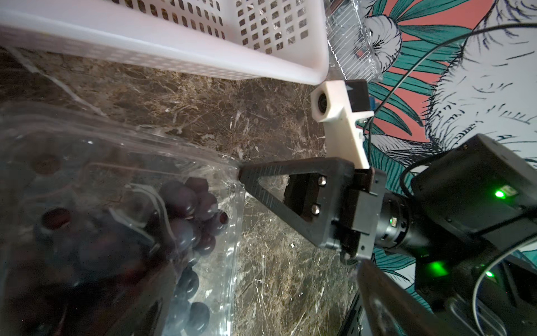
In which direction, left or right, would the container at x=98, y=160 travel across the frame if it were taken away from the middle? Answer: Left
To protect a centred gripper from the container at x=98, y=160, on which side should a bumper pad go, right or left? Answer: Left
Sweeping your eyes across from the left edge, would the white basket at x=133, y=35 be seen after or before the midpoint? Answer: Before
